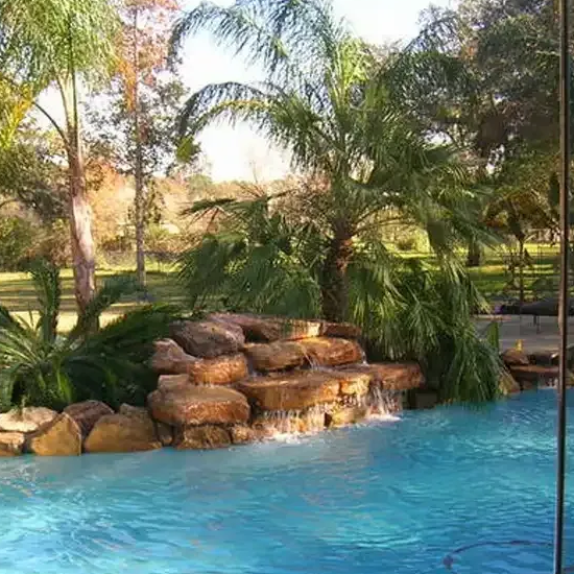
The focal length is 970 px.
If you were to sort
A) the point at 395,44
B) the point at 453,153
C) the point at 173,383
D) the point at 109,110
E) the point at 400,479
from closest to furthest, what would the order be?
the point at 400,479 → the point at 173,383 → the point at 453,153 → the point at 395,44 → the point at 109,110

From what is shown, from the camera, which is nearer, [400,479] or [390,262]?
[400,479]

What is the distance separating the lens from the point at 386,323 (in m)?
11.0

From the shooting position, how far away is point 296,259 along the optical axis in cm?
1125

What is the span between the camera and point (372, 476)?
7897mm

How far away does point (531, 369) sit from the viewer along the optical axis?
39.5ft

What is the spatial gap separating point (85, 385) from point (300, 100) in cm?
416

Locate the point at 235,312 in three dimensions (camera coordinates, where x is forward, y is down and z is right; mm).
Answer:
(11382, 300, -608)

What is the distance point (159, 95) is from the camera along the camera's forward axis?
83.6 ft

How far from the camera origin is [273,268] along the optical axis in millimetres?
10898

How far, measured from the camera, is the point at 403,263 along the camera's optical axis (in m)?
11.7

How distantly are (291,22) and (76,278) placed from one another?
414cm

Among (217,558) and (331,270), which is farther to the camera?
(331,270)

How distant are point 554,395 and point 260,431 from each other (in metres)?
4.12

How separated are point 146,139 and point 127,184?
6.66 meters

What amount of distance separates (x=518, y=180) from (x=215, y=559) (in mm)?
13702

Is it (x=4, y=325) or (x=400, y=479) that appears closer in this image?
(x=400, y=479)

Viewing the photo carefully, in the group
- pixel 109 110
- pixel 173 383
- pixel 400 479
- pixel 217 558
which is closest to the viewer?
pixel 217 558

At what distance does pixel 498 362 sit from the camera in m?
11.4

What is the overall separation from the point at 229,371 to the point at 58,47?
14.2ft

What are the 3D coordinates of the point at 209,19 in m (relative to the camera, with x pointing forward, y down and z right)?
(12.10, -3.36, -0.98)

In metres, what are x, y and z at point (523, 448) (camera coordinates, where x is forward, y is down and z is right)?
(8.82, 1.45, 2.12)

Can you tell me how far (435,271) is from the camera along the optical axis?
458 inches
